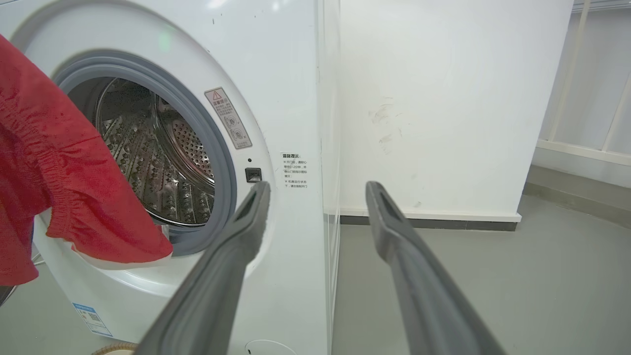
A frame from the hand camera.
The distance from the camera to pixel (298, 18) is 248mm.
Pixel (581, 60) and pixel (528, 231) sit about 850mm from each other.
The front-to-back separation from pixel (272, 289) back to pixel (368, 131) is 478mm.
Pixel (424, 180) is at a depth of 919mm.
